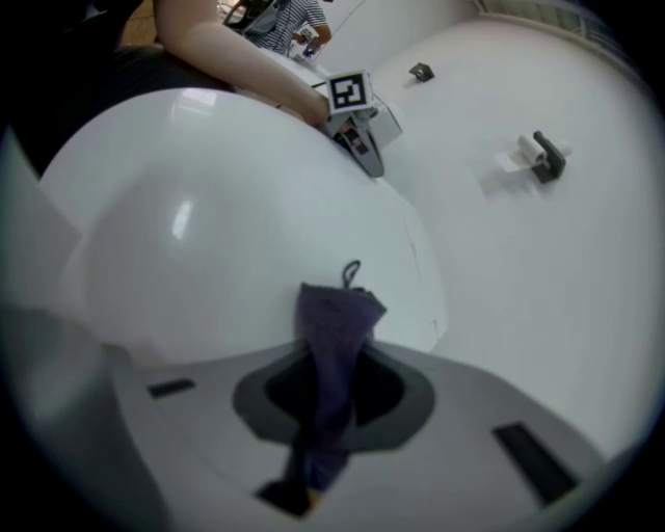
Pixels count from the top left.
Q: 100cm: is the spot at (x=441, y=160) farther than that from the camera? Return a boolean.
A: false
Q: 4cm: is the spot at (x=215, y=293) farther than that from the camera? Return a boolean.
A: true
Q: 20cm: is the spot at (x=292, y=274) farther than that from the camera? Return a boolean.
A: false
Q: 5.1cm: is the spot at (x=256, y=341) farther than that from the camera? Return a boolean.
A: true
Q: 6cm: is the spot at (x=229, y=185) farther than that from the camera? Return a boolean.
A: true
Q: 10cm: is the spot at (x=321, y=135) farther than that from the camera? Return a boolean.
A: true
